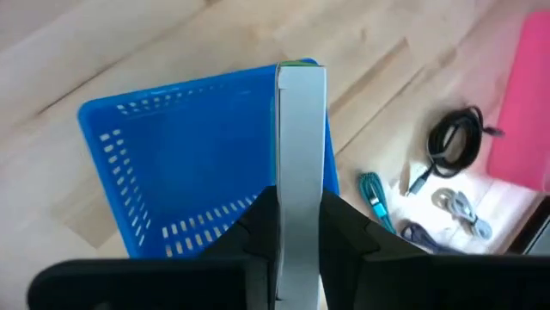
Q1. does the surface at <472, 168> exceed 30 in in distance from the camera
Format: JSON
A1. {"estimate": false}

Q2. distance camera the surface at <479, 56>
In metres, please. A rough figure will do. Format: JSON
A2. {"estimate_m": 0.36}

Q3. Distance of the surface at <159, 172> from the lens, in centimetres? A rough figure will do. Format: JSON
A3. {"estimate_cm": 22}

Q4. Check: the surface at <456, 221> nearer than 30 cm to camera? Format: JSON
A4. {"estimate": false}

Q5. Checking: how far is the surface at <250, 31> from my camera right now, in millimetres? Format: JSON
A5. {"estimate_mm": 238}

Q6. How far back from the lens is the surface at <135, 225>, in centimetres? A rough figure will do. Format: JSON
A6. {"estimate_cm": 19}

